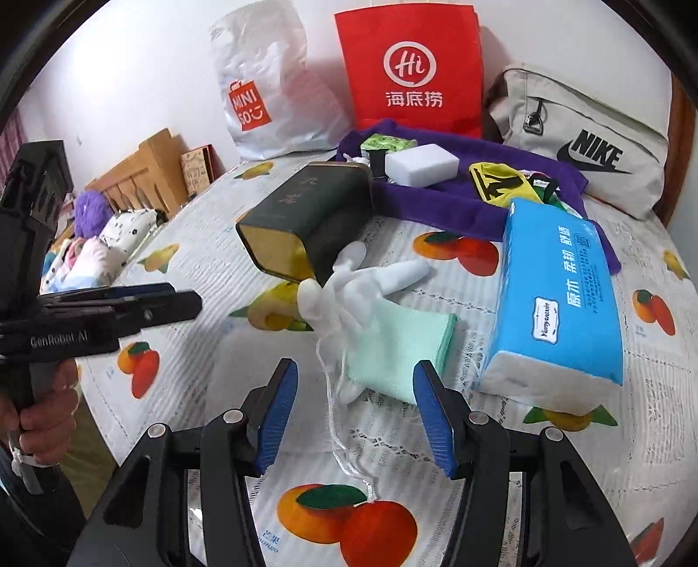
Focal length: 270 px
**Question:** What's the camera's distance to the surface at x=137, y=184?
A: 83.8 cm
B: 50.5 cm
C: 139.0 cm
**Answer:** A

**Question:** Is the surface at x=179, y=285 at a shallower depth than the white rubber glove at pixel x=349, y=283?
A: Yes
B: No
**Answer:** B

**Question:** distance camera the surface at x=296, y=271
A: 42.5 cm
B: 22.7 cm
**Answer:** B

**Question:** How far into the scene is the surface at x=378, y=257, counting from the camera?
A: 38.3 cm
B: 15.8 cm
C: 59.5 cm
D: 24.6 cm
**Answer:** D

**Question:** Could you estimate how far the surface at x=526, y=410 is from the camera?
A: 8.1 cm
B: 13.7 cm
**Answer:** B

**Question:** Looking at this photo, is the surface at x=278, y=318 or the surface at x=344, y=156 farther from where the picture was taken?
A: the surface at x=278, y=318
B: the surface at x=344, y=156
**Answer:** B

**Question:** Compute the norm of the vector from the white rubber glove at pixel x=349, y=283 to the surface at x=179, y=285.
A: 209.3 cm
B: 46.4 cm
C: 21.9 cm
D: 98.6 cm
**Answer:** C

